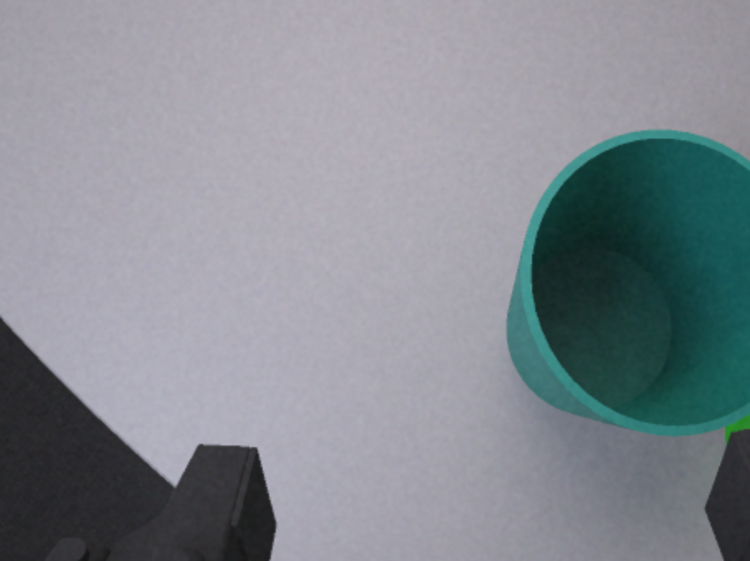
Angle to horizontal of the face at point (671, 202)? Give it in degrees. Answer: 87 degrees
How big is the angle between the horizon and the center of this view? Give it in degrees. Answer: 78 degrees
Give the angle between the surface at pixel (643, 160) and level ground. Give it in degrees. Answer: 88 degrees
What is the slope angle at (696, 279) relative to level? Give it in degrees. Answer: 87 degrees
